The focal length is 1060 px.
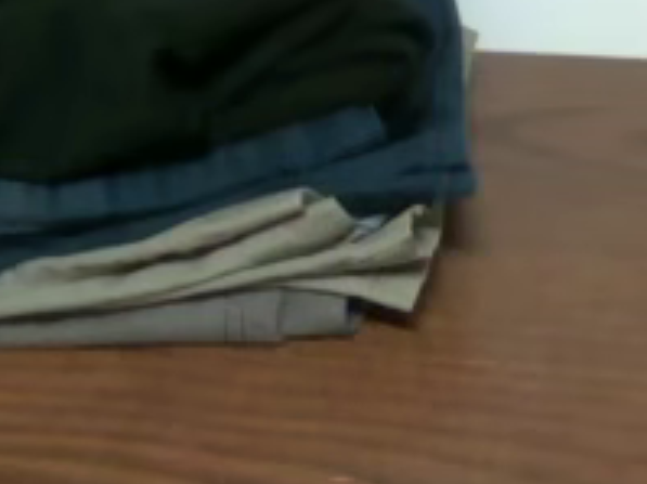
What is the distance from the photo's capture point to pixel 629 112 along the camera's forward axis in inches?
21.14

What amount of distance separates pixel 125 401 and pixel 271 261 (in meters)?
0.07

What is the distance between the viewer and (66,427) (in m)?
0.37

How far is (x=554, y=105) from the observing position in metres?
0.55

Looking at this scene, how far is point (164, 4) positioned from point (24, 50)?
0.167ft

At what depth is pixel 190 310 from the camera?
1.288 ft

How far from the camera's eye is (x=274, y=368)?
0.39 m

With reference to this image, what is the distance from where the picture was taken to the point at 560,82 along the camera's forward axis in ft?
1.86

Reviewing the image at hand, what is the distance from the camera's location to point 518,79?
0.57 meters

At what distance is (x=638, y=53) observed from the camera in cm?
58.7

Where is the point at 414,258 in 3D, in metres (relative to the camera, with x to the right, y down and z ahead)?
(0.034, 0.006, 0.386)

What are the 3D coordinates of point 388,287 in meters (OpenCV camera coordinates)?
(0.025, 0.016, 0.381)

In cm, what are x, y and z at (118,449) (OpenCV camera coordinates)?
(-6.3, 6.7, 36.1)

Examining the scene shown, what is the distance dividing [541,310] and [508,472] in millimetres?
86

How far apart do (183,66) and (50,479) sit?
0.14 m

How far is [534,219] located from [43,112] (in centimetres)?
20.0

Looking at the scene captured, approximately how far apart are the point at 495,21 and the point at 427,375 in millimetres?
288

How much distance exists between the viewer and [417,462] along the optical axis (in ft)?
1.12
